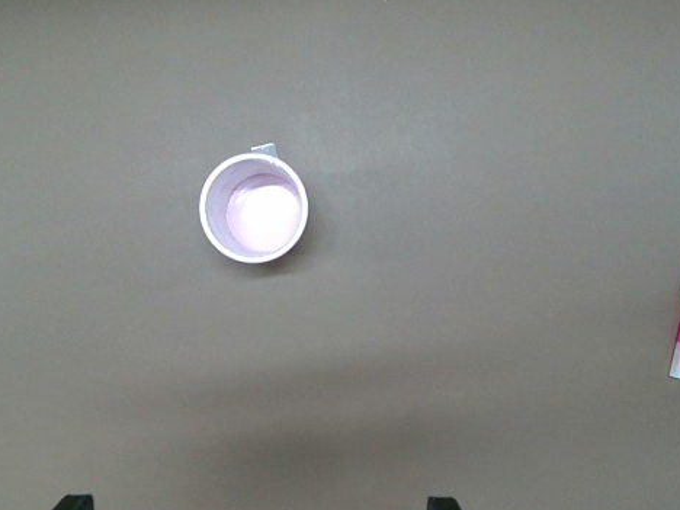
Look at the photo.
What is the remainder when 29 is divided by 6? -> The remainder is 5.
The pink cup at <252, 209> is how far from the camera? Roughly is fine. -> 55 cm.
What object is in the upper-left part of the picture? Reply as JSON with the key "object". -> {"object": "cup"}
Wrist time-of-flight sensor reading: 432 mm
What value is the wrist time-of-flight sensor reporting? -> The wrist time-of-flight sensor reads 432 mm.
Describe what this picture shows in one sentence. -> A small, pale cup seen from above sits on a plain grey-brown surface, with the tips of two dark gripper fingers at the bottom edge and a bit of a pink and white object at the right edge.
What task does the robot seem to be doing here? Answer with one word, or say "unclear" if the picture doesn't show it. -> Unclear
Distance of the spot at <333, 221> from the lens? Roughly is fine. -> 56 cm.
